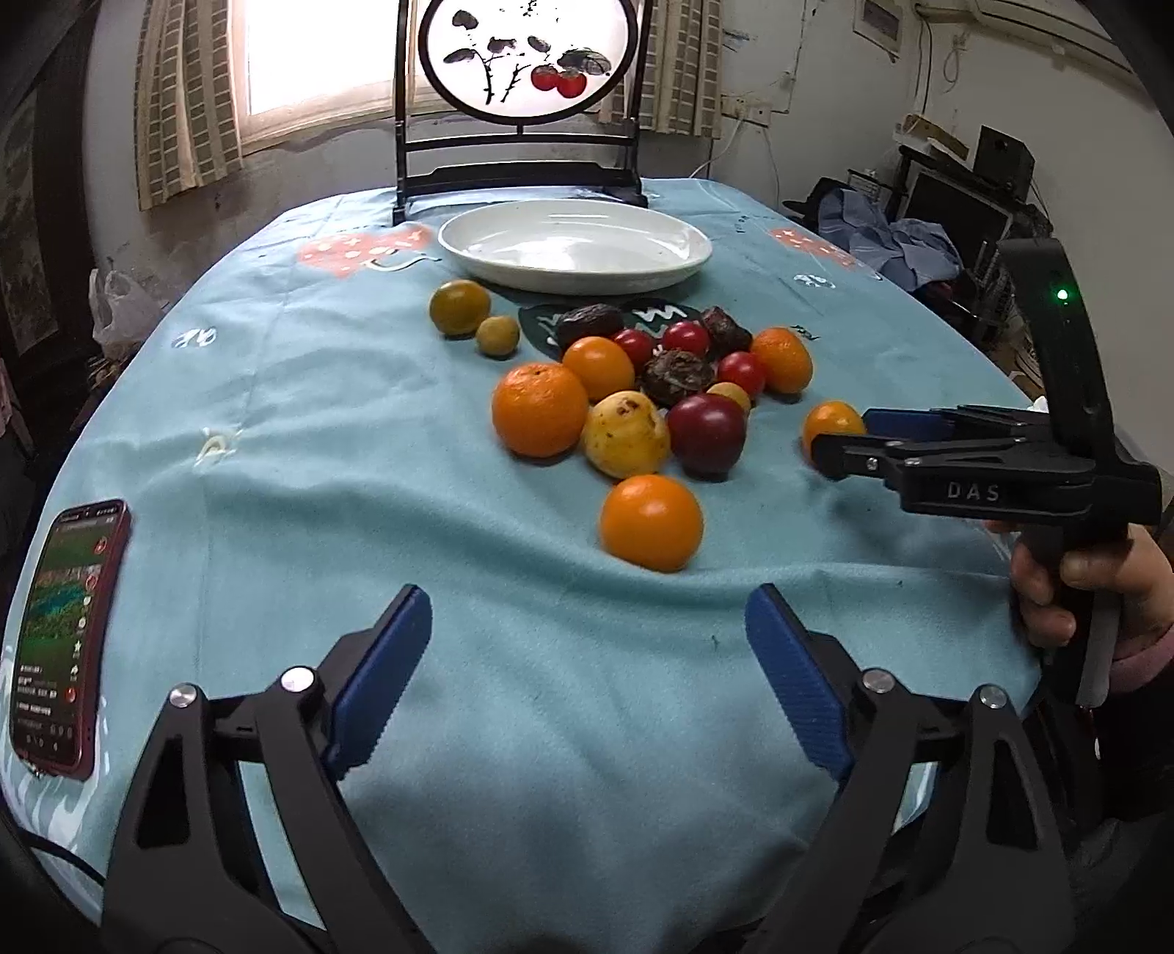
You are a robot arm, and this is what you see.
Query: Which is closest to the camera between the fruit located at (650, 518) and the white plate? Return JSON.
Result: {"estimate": "fruit"}
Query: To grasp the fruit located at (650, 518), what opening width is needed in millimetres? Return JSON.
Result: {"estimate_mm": 39}
